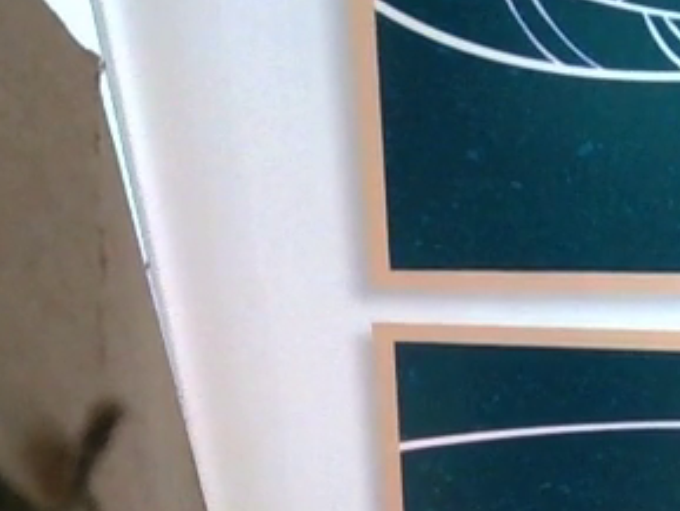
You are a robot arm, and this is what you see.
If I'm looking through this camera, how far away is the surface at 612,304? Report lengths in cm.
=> 47
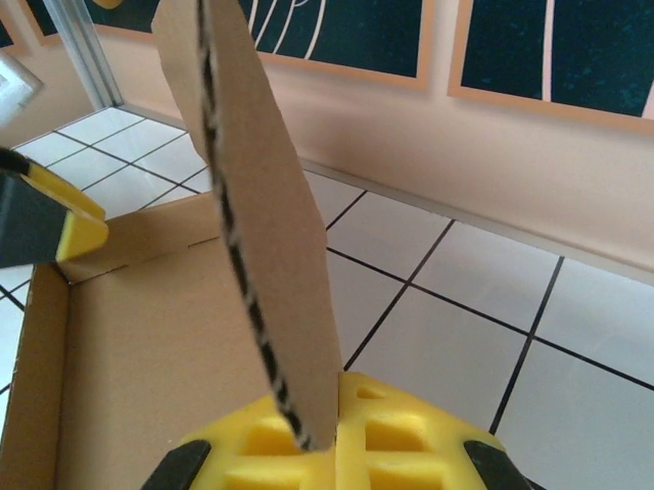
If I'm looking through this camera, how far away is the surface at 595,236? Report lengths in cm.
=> 36
